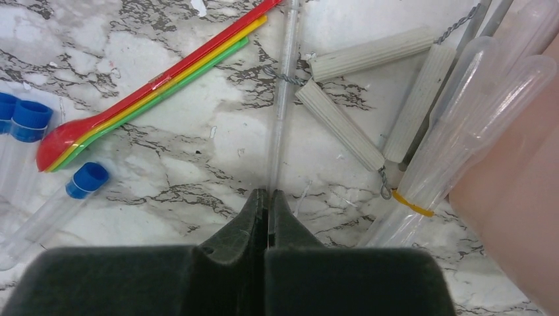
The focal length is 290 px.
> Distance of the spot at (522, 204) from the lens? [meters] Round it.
0.10 meters
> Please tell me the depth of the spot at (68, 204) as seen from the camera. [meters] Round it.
0.15 meters
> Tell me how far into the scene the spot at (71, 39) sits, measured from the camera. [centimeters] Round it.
13 centimeters
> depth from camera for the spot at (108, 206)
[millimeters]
154 millimeters
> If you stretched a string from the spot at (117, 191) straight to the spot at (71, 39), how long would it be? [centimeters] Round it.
8 centimeters
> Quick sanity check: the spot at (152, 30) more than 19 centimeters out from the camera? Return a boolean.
False
